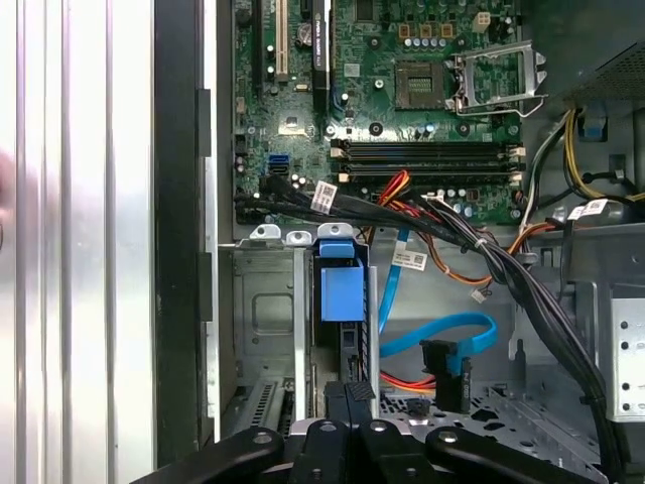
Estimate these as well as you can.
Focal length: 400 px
Q: Taking 7.5 inches as the threshold, is the silver cage @ (264, 323) beyond it from the camera? Reply YES or NO.
A: YES
Q: Tell me the distance from the camera to the spot at (82, 184). Tell me briefly.
A: Close to 13.9 inches.
Q: What depth would a depth sensor at the camera report for the spot at (628, 425)? Tell me briefly.
A: Roughly 8.3 inches from the viewpoint.
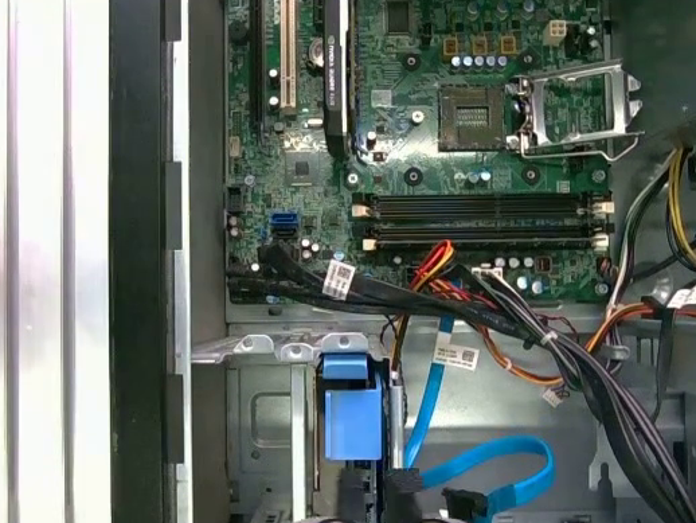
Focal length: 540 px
Q: Taking 20 inches as the threshold, is the spot at (180, 136) beyond it from the camera? Reply YES or NO.
A: NO
Q: Tell me the distance from the camera to the disk @ (351, 410). Tell me briefly.
A: Close to 7.8 inches.
Q: What depth would a depth sensor at the camera report for the spot at (148, 278)? Tell me briefly.
A: Roughly 7.3 inches from the viewpoint.
